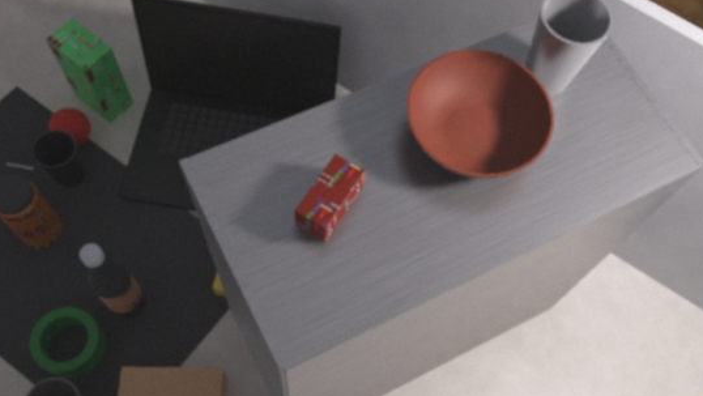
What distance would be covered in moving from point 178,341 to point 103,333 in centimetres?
12.4

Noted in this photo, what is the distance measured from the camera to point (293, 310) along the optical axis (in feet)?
2.22

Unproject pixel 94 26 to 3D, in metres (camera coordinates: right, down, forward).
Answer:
(-0.520, -0.345, 1.466)

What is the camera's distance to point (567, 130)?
0.79 m

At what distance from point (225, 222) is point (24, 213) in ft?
1.87

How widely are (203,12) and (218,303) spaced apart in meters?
0.50

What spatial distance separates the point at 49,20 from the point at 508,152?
1.10 meters

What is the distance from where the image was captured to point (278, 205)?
72.6 centimetres

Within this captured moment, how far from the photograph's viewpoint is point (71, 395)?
110.7 cm

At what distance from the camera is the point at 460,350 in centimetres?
114.9

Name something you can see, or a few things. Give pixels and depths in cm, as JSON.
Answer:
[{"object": "laptop", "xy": [218, 84], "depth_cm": 135.7}]

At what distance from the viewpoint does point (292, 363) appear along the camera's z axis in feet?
2.15

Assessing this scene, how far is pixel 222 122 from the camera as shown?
1367 millimetres

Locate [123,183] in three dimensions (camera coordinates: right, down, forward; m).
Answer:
(-0.417, -0.025, 1.298)

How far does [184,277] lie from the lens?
1237mm
